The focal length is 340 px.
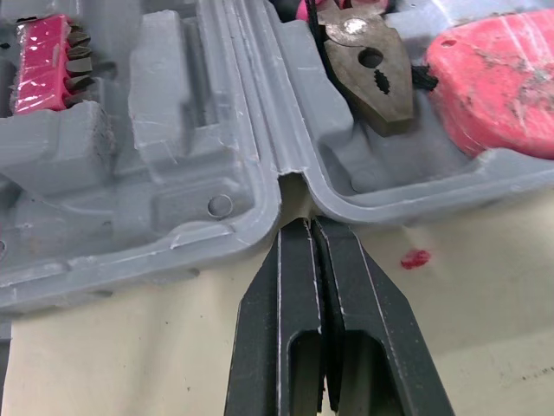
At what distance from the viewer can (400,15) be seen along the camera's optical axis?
128 mm

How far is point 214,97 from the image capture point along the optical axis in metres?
0.11

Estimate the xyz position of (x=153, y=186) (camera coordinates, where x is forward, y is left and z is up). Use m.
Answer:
(0.110, 0.041, 0.008)

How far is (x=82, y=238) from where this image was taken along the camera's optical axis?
0.10 metres

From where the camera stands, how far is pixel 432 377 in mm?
53

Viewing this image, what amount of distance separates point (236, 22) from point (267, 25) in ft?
0.04

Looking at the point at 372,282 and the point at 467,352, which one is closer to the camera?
the point at 372,282

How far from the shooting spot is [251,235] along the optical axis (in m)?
0.08

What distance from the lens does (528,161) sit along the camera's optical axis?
0.09 m

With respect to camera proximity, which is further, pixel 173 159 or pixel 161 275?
pixel 173 159

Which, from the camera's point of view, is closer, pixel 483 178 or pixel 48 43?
pixel 483 178

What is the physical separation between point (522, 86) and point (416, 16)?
0.161 feet

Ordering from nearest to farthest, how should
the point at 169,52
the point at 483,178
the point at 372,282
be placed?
the point at 372,282
the point at 483,178
the point at 169,52

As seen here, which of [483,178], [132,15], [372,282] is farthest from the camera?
[132,15]

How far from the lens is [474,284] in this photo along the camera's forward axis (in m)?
0.11

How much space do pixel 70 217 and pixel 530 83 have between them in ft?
0.49

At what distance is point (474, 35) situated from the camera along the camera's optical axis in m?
0.11

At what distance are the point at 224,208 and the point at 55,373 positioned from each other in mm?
69

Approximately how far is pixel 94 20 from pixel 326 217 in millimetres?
132

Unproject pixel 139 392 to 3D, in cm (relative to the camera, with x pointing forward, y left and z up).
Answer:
(9.8, 4.1, -5.4)

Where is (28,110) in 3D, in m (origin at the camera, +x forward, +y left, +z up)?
(0.106, 0.080, 0.032)

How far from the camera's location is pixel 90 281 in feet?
0.26
